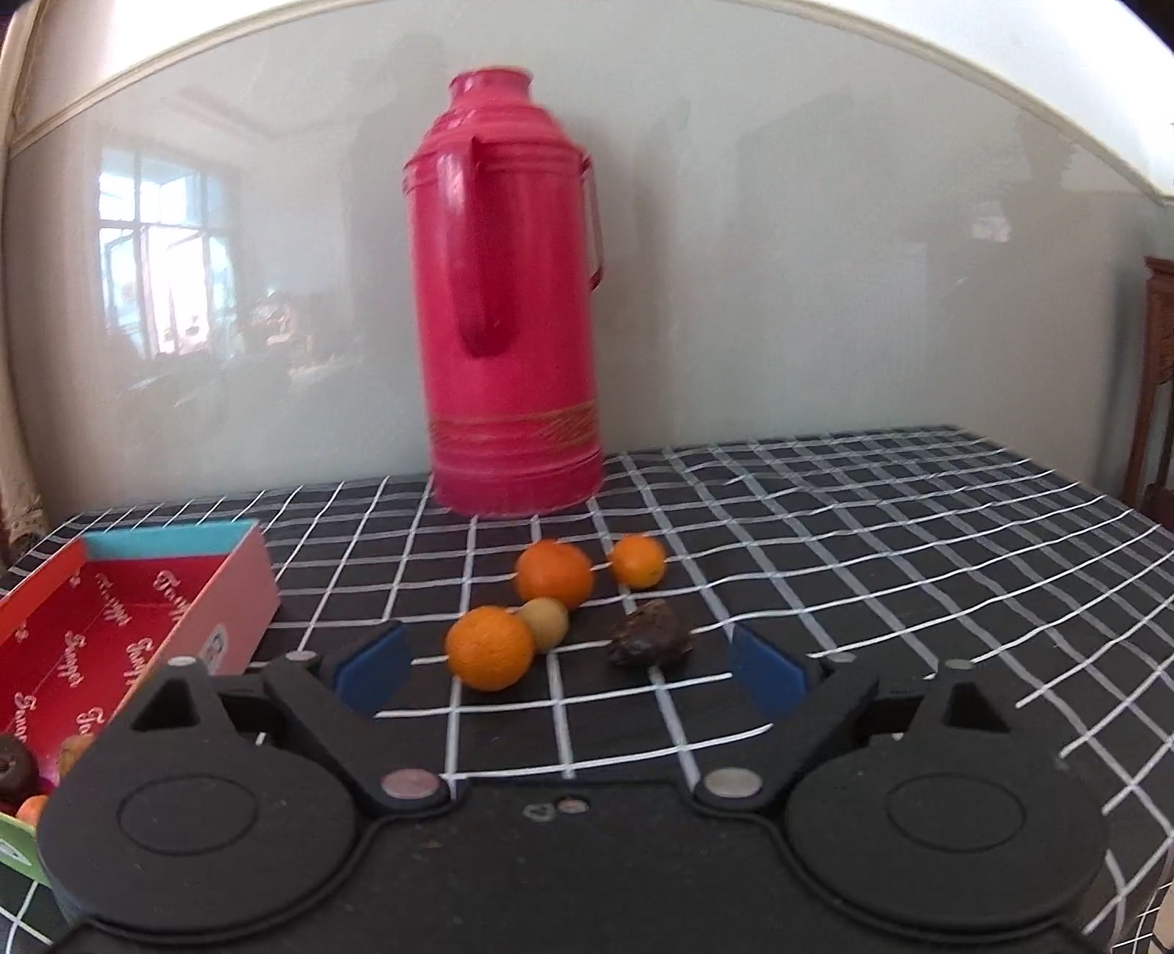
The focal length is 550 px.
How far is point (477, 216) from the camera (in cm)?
31.2
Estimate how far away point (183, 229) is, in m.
0.415
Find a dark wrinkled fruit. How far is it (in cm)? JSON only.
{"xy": [651, 633], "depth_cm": 24.0}
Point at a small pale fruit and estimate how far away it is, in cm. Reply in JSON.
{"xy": [545, 622], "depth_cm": 25.3}
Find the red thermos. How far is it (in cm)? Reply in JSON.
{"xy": [514, 323], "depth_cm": 36.5}
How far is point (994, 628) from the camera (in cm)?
23.2
